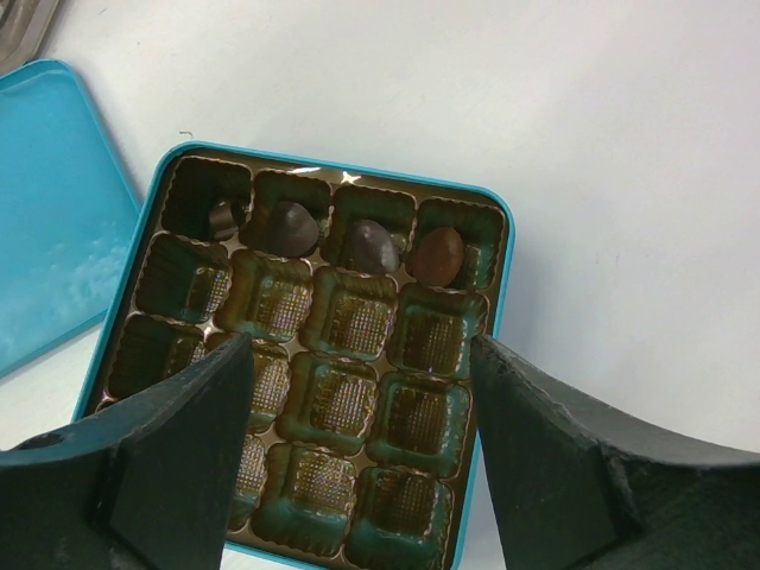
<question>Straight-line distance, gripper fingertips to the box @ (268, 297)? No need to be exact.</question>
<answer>Measured at the fingertips, my distance to the box @ (268, 297) is 14 cm.</answer>
